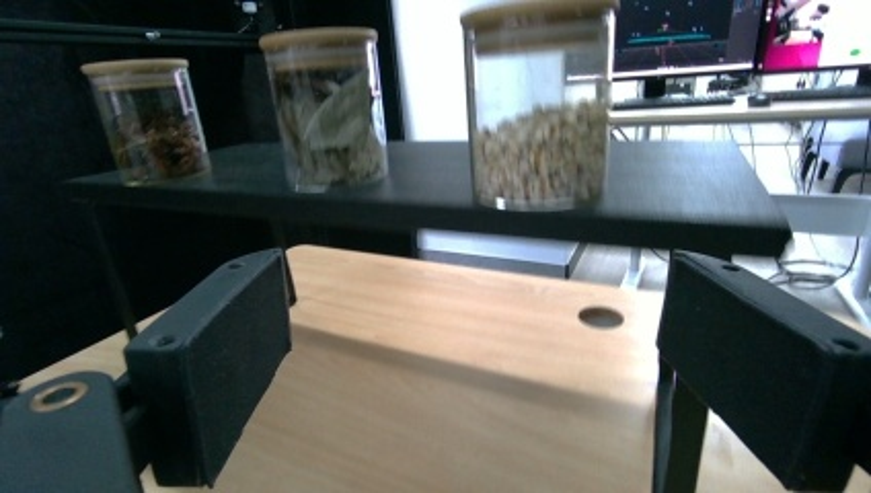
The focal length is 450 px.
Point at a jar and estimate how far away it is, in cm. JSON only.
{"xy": [537, 44], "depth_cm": 18.1}
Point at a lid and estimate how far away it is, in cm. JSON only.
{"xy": [327, 35], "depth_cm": 23.3}
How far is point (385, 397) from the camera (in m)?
0.414
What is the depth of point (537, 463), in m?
0.333
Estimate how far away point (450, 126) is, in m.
1.930
